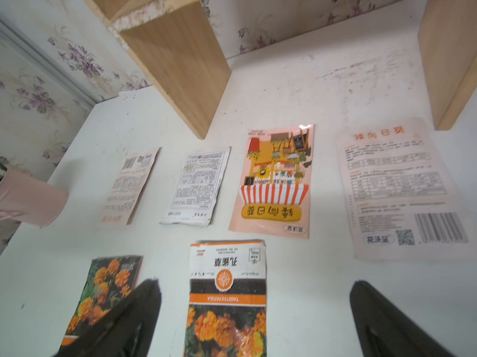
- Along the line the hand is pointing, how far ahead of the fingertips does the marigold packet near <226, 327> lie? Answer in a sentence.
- Depth-wise, along the approach, the marigold packet near <226, 327> lies in front of the fingers by 2.9 inches.
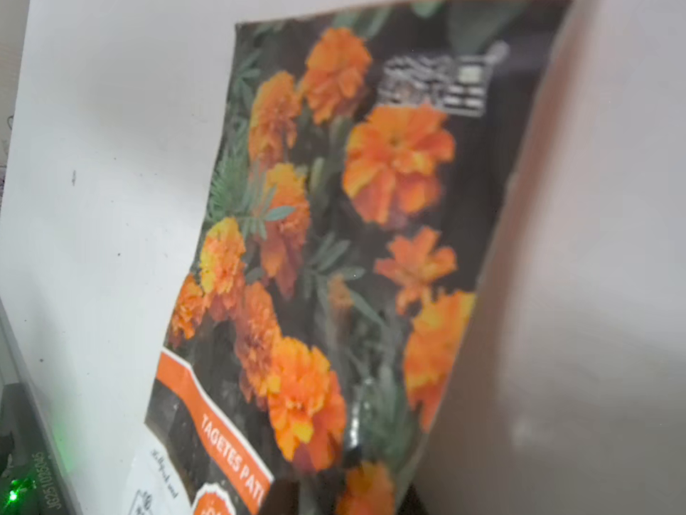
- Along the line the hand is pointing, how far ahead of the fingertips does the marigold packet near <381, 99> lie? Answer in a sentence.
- Depth-wise, along the approach, the marigold packet near <381, 99> lies in front of the fingers by 1.3 inches.
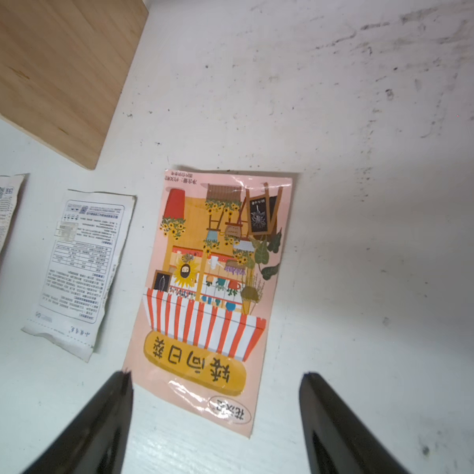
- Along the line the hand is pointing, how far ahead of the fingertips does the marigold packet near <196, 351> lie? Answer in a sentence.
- Depth-wise, along the approach, the marigold packet near <196, 351> lies in front of the fingers by 3.3 inches.
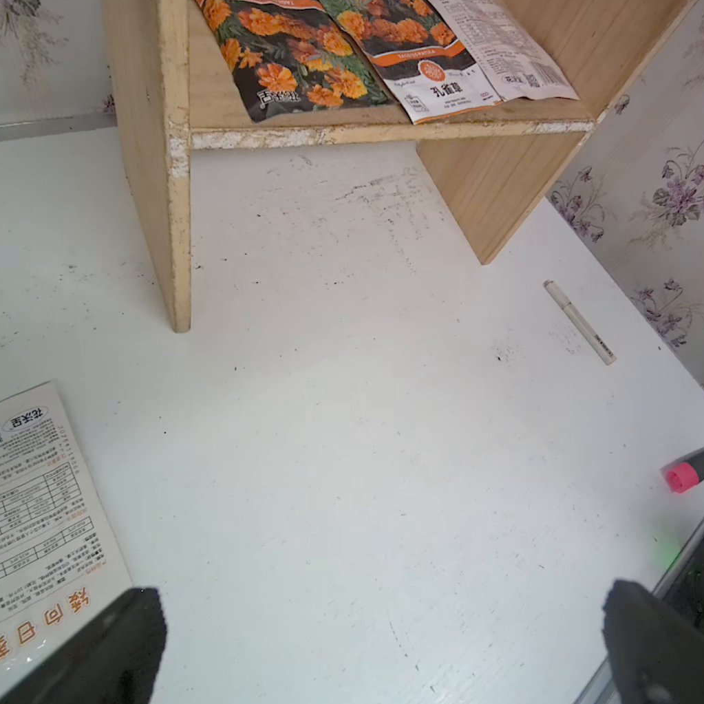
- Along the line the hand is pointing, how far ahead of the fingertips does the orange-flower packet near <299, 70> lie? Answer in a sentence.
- Depth-wise, along the approach, the orange-flower packet near <299, 70> lies in front of the fingers by 11.6 inches.
